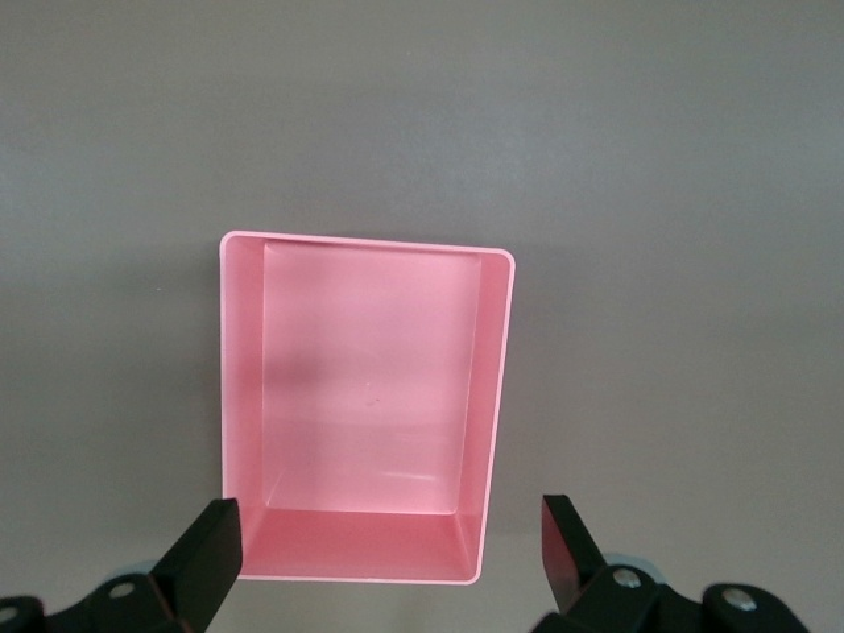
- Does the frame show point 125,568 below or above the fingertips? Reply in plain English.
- Point 125,568 appears below the fingertips in the frame.
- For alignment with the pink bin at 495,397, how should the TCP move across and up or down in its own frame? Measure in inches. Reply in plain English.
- In the tool frame, pointing the fingers straight at the pink bin at 495,397 calls for a shift of 3.0 inches right and 1.7 inches down.
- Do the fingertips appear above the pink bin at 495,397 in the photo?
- No.
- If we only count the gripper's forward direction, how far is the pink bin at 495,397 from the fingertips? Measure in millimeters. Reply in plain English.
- The forward distance from the fingertips along the gripper's pointing direction to the pink bin at 495,397 is 287 millimeters.
